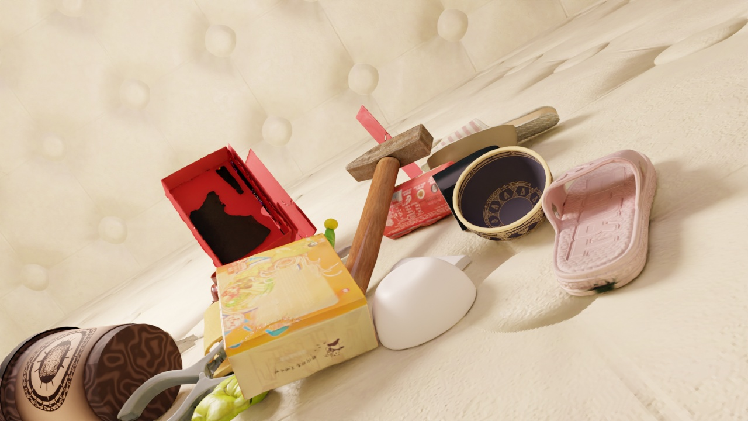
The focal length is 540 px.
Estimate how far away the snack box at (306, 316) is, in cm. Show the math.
Edges: (224, 350), (366, 299)
Real span across the view ≈ 17.2 cm
Apparent span = √((366 − 224)² + (350 − 299)²) = 151 px
Distance = focal length × real span ÷ apparent span = 540 × 17.2 ÷ 151 = 61.5 cm
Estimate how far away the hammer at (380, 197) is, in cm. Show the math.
Edges: (422, 124), (352, 277)
Real span across the view ≈ 24.9 cm
Apparent span = √((422 − 352)² + (277 − 124)²) = 168 px
Distance = focal length × real span ÷ apparent span = 540 × 24.9 ÷ 168 = 80.0 cm
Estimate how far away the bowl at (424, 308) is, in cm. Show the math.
Edges: (372, 302), (474, 301)
Real span across the view ≈ 10.5 cm
Apparent span = √((474 − 372)² + (302 − 301)²) = 102 px
Distance = focal length × real span ÷ apparent span = 540 × 10.5 ÷ 102 = 55.6 cm
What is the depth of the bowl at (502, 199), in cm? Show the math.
Edges: (455, 183), (551, 183)
Real span across the view ≈ 11.0 cm
Apparent span = 551 − 455 = 96 px
Distance = focal length × real span ÷ apparent span = 540 × 11.0 ÷ 96 = 61.9 cm
